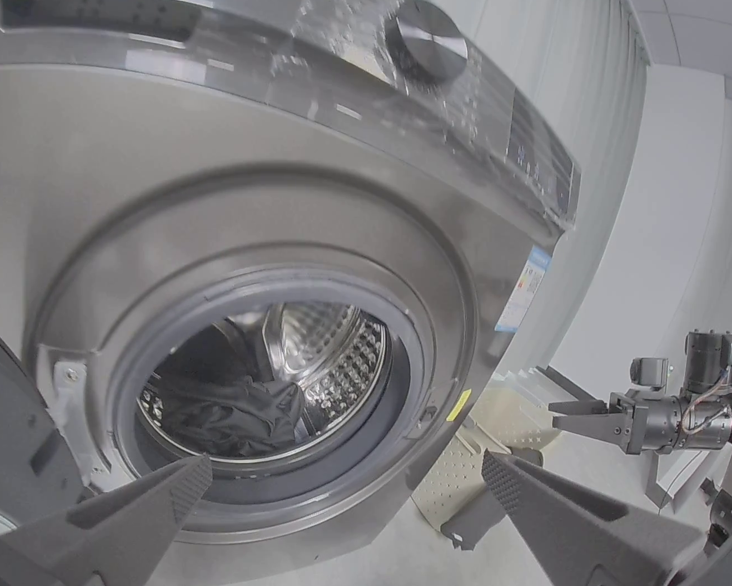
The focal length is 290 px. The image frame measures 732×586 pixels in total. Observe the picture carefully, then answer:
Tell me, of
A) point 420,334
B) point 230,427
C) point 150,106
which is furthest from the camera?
point 230,427

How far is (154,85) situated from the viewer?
0.104 meters

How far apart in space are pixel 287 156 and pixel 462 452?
0.699m

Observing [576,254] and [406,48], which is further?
[576,254]

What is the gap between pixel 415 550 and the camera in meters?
0.561

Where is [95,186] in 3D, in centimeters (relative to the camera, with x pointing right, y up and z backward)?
(-14.0, 5.9, -10.9)

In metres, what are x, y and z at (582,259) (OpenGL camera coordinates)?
(1.474, 0.246, -1.712)

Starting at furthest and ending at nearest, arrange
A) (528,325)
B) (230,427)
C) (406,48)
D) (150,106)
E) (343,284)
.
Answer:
(528,325) → (230,427) → (343,284) → (406,48) → (150,106)

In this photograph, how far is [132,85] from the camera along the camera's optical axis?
98mm

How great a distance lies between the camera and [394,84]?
15.6 centimetres

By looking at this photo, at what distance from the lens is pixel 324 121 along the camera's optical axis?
15.3 cm

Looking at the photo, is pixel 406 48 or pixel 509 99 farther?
pixel 509 99

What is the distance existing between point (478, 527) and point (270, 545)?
461 millimetres

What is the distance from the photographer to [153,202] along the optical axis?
0.132m

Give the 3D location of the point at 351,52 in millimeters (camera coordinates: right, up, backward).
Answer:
(-5, 136, -136)

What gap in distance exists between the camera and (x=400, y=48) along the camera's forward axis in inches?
5.62

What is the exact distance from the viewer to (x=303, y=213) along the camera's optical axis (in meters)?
0.182

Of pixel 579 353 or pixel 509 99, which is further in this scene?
pixel 579 353

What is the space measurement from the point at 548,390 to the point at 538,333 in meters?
0.523

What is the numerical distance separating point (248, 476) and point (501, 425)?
0.864 metres

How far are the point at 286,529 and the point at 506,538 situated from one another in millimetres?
744

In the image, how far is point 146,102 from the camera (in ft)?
0.346

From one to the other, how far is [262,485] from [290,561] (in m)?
0.248
